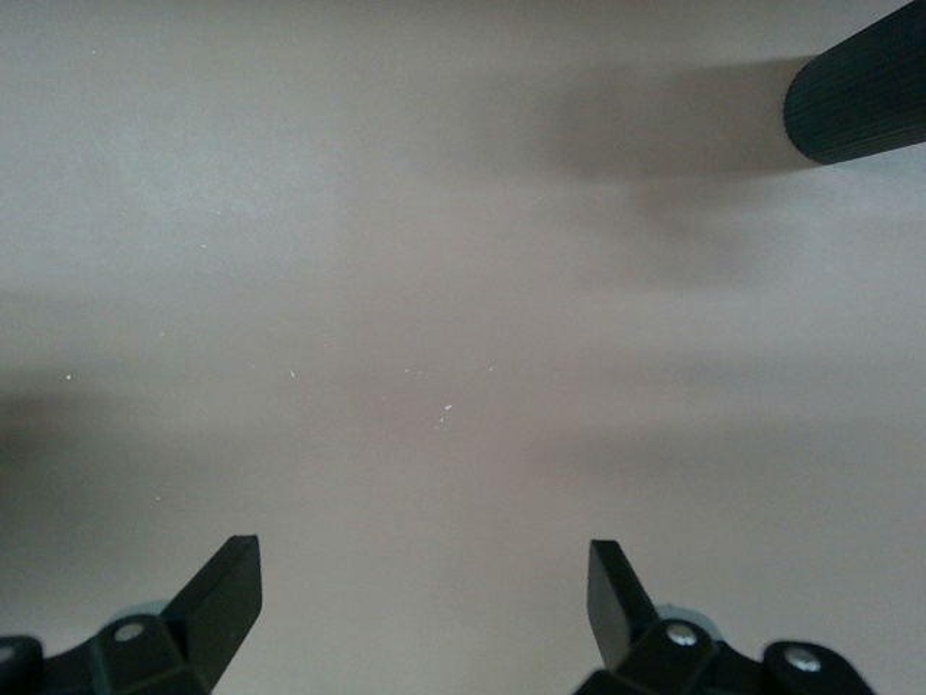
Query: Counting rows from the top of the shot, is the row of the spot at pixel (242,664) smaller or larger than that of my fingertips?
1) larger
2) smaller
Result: 1)
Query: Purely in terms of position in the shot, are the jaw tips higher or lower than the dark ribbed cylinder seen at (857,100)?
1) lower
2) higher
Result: 1)
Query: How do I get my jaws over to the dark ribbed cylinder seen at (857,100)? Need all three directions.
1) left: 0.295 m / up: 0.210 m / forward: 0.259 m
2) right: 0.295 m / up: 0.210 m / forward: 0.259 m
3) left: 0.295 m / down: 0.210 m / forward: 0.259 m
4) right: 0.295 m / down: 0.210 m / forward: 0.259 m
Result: 2)
